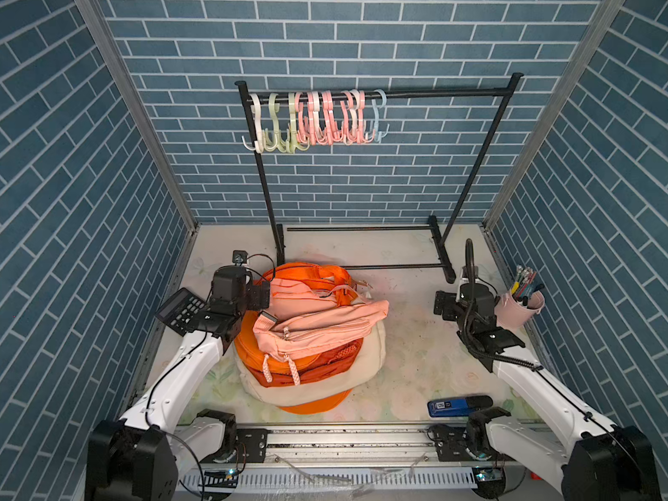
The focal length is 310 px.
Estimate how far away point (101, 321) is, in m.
0.77
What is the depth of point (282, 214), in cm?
123.7
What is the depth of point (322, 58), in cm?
81.2
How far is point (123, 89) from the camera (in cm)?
84.2
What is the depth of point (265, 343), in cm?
65.6
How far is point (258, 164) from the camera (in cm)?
81.3
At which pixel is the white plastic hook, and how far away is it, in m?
(258, 147), 0.722 m
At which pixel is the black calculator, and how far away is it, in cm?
(181, 310), 96.4 cm
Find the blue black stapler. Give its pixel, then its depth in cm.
(455, 405), 77.4 cm
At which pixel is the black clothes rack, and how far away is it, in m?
(439, 242), 1.144 m
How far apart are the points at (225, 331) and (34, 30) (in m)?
0.68
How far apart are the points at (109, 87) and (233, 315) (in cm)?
69.6
